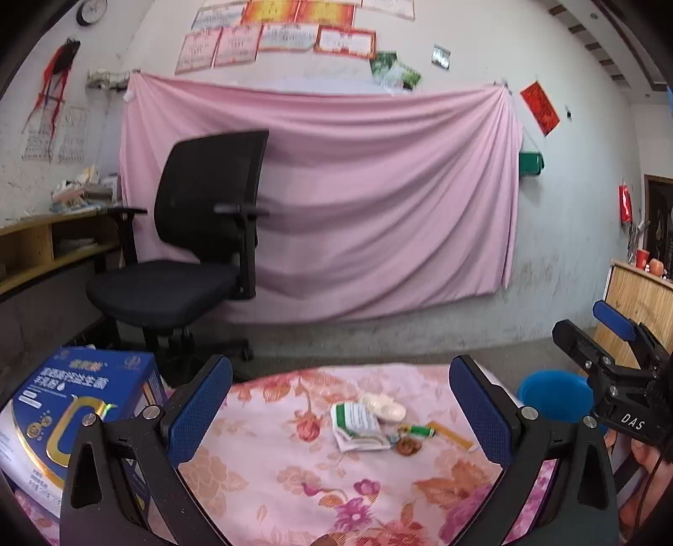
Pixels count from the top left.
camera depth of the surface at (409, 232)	105 cm
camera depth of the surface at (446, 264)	108 cm
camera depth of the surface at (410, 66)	86 cm
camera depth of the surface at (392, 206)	101 cm
